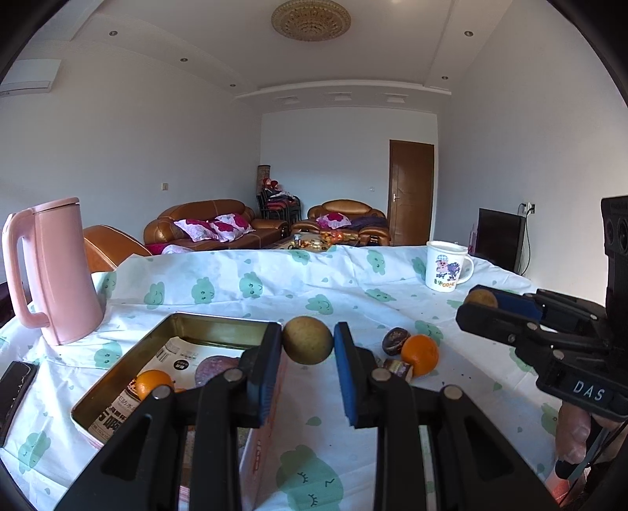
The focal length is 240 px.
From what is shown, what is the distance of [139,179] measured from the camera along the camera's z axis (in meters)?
2.065

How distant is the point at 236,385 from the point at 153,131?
3.167 metres

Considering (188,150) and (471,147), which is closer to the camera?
(471,147)

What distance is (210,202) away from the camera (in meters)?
3.084

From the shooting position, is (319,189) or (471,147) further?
(319,189)

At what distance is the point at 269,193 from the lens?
14.065 ft

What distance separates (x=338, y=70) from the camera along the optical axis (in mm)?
2685

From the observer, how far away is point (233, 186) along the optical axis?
384.1 centimetres

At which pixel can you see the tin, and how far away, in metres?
(219, 324), 0.270 metres

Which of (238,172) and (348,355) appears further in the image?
(238,172)

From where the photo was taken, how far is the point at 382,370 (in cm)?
8.0

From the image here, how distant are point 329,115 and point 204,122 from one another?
2.439 meters

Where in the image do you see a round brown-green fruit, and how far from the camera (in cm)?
[307,341], 11.3 cm

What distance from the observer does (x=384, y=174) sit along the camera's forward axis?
407.6 cm

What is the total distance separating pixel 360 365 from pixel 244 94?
4672 millimetres

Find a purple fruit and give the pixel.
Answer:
[213,368]

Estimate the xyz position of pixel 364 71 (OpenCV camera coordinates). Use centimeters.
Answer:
(84.7, -295.2, 261.3)

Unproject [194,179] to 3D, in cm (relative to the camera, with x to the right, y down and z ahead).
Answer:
(-157.9, -125.6, 294.4)

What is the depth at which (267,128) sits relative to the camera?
4.392 meters

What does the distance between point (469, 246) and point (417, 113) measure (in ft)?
10.008
